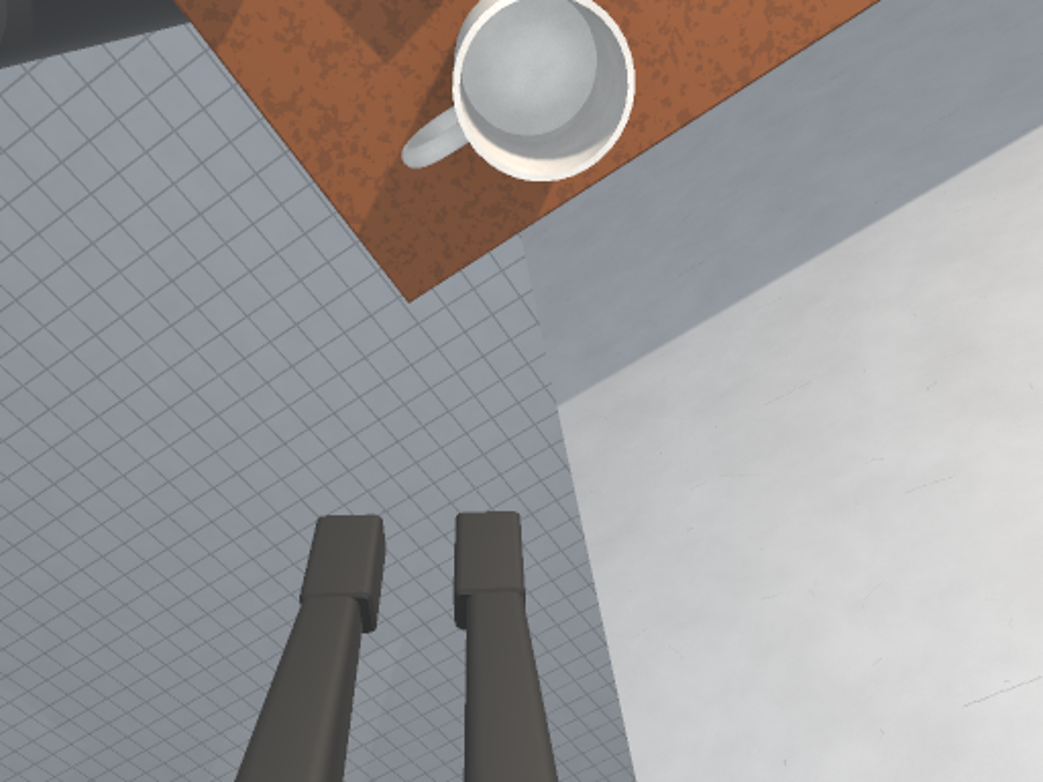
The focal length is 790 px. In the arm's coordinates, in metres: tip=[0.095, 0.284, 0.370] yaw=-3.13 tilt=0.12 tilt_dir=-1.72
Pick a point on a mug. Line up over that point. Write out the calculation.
Mug: pixel (534, 90)
Where the gripper would land: (448, 138)
Gap right in the image ≈ 0.045 m
Gap up in the image ≈ 0.009 m
Image right, in the arm's axes = (cos(yaw), sin(yaw)) = (cos(-3.13), sin(-3.13)) = (-1.000, -0.012)
Image up, in the arm's axes = (-sin(yaw), cos(yaw)) = (0.012, -1.000)
Move = gap right * image right + gap up * image up = 0.045 * (-1.000, -0.012) + 0.009 * (0.012, -1.000) = (-0.045, -0.010) m
New position = tip + move = (0.095, 0.284) + (-0.045, -0.010) = (0.050, 0.274) m
Length of the move = sqrt((-0.045)^2 + (-0.010)^2) = 0.046 m
Lined up to begin with (within 0.02 m)? 0.046 >= 0.02, so no
